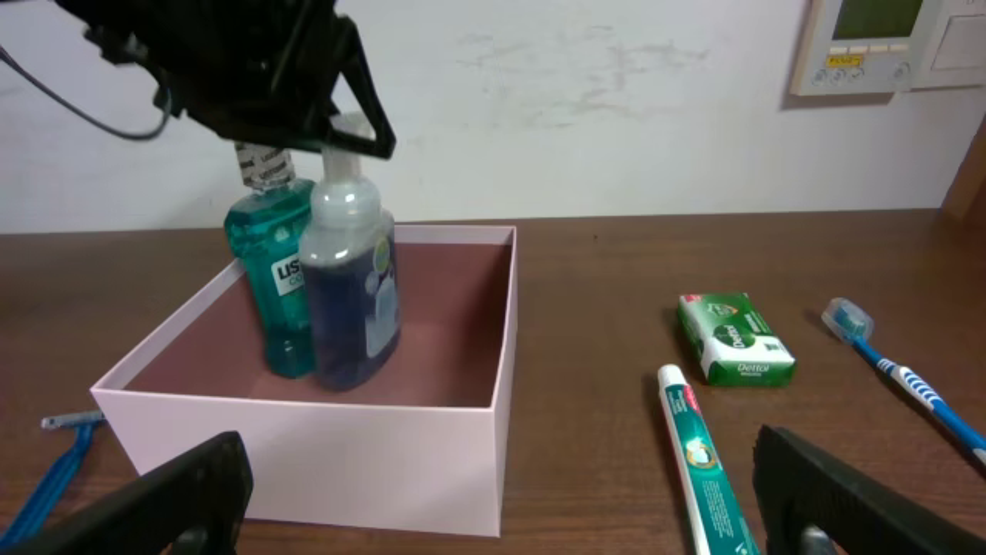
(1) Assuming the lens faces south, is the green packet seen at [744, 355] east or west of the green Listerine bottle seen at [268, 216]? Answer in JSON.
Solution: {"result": "west"}
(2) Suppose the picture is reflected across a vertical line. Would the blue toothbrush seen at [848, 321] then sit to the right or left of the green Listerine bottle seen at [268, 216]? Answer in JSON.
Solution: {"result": "left"}
